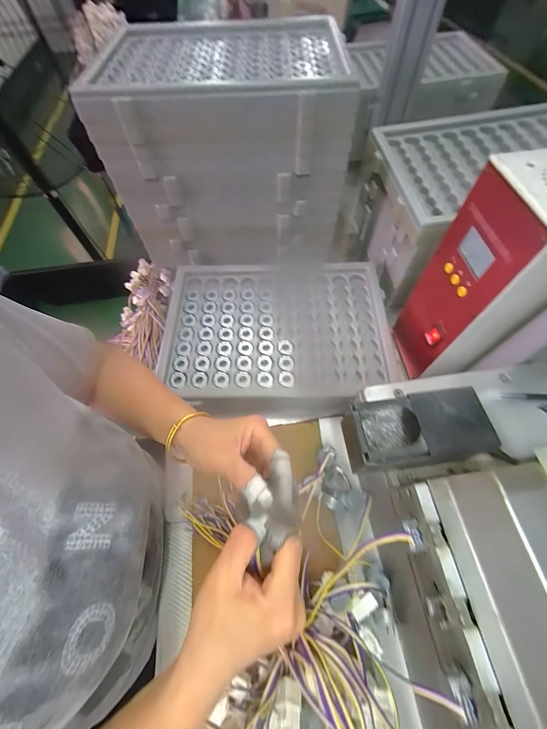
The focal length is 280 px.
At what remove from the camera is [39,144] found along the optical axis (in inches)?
35.22

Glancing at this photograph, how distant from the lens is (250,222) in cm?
54.2

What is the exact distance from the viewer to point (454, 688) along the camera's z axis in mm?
178

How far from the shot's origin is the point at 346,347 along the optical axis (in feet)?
1.640

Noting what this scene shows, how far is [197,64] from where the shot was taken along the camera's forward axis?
45.4cm

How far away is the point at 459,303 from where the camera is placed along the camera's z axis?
0.347 metres

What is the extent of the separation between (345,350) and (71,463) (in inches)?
16.17

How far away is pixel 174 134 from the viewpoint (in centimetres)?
41.7

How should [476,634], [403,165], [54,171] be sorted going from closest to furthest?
[476,634] → [403,165] → [54,171]

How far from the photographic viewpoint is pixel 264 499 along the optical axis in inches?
8.45

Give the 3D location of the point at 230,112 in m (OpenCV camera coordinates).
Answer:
(-0.060, -0.350, 0.391)

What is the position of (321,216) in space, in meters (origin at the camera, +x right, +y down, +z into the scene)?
(0.094, -0.289, 0.550)

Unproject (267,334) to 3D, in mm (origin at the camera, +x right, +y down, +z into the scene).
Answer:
(-11, -54, 504)

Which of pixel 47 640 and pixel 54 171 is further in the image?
pixel 54 171

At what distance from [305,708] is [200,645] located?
15.2 centimetres

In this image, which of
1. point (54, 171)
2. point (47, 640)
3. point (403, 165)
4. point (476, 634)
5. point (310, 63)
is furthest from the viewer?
point (54, 171)

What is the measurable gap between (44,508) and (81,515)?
0.079ft

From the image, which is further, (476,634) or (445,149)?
(445,149)

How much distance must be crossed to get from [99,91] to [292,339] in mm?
441

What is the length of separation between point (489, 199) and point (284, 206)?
34.0cm

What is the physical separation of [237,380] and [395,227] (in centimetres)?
37.9

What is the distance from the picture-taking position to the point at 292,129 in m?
0.409

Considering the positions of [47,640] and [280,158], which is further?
[280,158]
